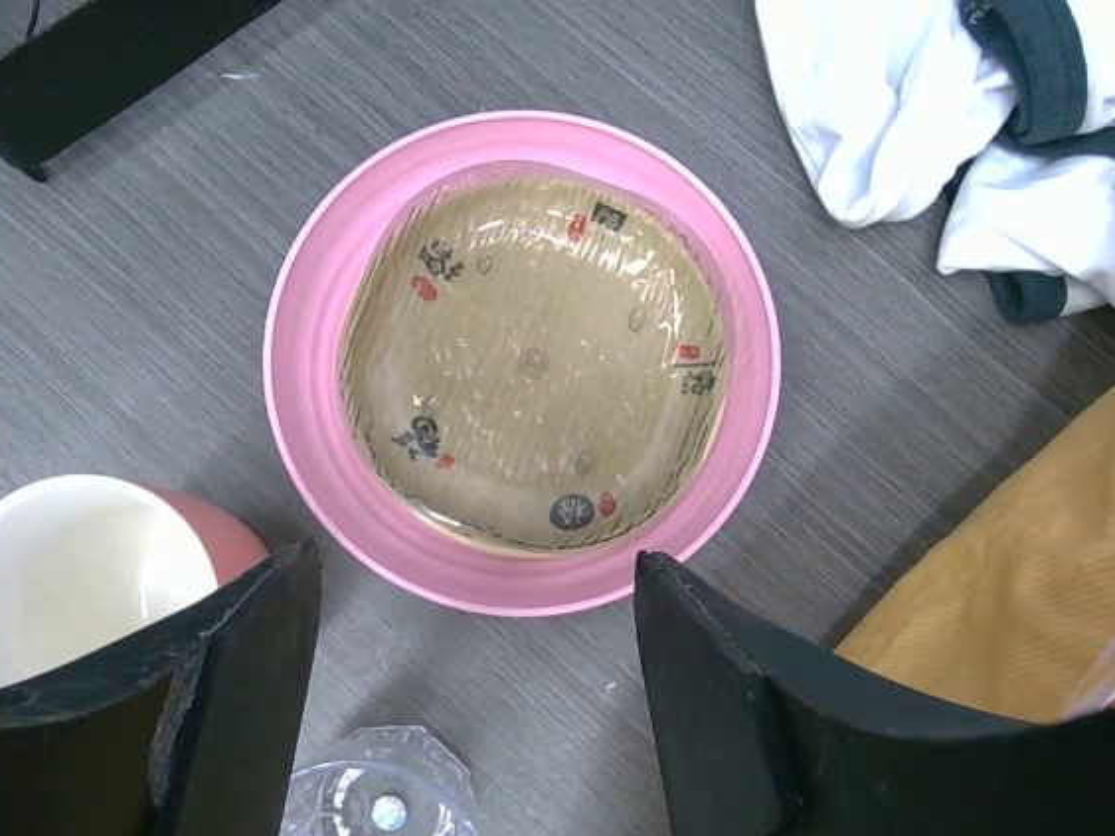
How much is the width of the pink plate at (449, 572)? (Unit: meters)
0.197 metres.
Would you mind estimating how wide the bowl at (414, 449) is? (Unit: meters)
0.197 metres.
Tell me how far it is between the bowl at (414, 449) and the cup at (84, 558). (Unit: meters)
0.125 metres.
